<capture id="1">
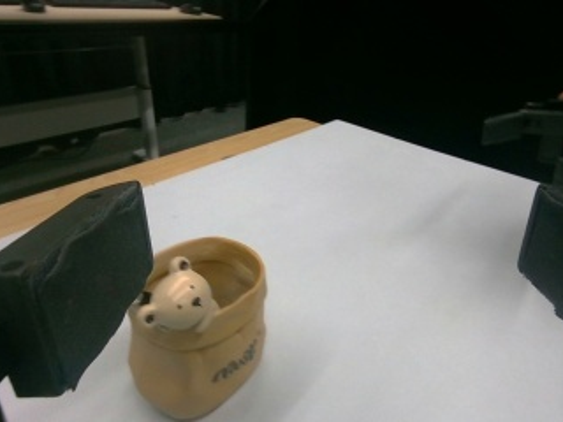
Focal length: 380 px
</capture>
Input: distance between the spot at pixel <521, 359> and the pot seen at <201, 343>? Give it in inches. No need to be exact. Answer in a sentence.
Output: The straight-line distance between the spot at pixel <521, 359> and the pot seen at <201, 343> is 9 in.
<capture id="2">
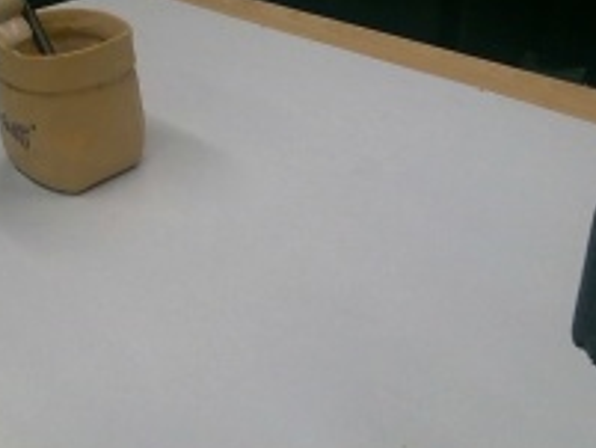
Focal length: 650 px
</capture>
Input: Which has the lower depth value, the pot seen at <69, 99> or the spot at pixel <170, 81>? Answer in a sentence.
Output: Between the spot at pixel <170, 81> and the pot seen at <69, 99>, the nearer to the camera turns out to be the pot seen at <69, 99>.
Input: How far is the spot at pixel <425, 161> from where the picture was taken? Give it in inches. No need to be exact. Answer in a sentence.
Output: The camera depth at the spot at pixel <425, 161> is 15 in.
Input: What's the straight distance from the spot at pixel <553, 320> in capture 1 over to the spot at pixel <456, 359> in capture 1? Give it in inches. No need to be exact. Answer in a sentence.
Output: The spot at pixel <553, 320> in capture 1 and the spot at pixel <456, 359> in capture 1 sit about 4 in from each other.
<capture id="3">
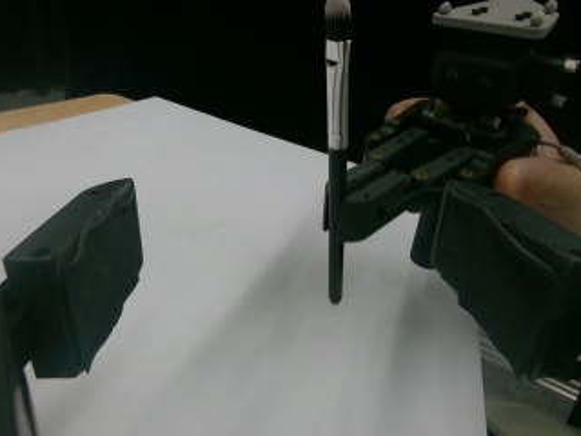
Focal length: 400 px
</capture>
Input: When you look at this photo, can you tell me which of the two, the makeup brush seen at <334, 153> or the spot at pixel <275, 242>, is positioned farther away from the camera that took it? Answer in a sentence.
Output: Out of the makeup brush seen at <334, 153> and the spot at pixel <275, 242>, the one further from the camera is the spot at pixel <275, 242>.
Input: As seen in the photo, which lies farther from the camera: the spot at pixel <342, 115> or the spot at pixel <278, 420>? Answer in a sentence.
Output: Between the spot at pixel <342, 115> and the spot at pixel <278, 420>, the object deeper in the scene is the spot at pixel <278, 420>.
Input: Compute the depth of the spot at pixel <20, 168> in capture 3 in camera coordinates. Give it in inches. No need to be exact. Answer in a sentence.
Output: Looking through the camera, the spot at pixel <20, 168> in capture 3 is about 14 in away.
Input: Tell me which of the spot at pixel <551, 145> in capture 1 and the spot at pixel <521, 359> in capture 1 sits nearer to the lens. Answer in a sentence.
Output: Of the spot at pixel <551, 145> in capture 1 and the spot at pixel <521, 359> in capture 1, nearest the camera position is the spot at pixel <521, 359> in capture 1.
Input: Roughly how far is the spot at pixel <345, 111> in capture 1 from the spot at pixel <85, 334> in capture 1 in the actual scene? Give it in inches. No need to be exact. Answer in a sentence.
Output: The direct distance between the spot at pixel <345, 111> in capture 1 and the spot at pixel <85, 334> in capture 1 works out to 50 in.
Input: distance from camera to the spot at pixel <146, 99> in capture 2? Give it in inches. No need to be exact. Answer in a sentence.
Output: The camera is separated from the spot at pixel <146, 99> in capture 2 by 17 in.
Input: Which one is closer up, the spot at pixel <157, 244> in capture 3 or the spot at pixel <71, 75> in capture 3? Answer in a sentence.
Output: Looking at the spot at pixel <157, 244> in capture 3 and the spot at pixel <71, 75> in capture 3, what sits nearer the lens is the spot at pixel <157, 244> in capture 3.
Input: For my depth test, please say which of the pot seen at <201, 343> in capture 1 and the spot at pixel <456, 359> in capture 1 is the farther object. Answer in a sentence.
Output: Of the pot seen at <201, 343> in capture 1 and the spot at pixel <456, 359> in capture 1, the one sitting further away is the spot at pixel <456, 359> in capture 1.
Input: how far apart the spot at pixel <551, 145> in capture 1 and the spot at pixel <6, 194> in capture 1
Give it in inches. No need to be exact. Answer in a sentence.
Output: The distance from the spot at pixel <551, 145> in capture 1 to the spot at pixel <6, 194> in capture 1 is 78 in.
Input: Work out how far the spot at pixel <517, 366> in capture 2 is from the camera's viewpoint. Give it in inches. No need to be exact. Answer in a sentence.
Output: Measured from the camera, the spot at pixel <517, 366> in capture 2 is 10 in away.
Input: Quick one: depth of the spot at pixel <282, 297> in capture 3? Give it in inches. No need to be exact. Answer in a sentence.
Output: Relative to the camera, the spot at pixel <282, 297> in capture 3 sits at a depth of 12 in.
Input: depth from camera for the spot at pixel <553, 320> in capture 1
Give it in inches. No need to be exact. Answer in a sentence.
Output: In camera coordinates, the spot at pixel <553, 320> in capture 1 has a depth of 12 in.
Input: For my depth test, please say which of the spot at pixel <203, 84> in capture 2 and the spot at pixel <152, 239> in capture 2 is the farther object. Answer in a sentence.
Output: In terms of distance to the camera, between the spot at pixel <203, 84> in capture 2 and the spot at pixel <152, 239> in capture 2 the larger belongs to the spot at pixel <203, 84> in capture 2.
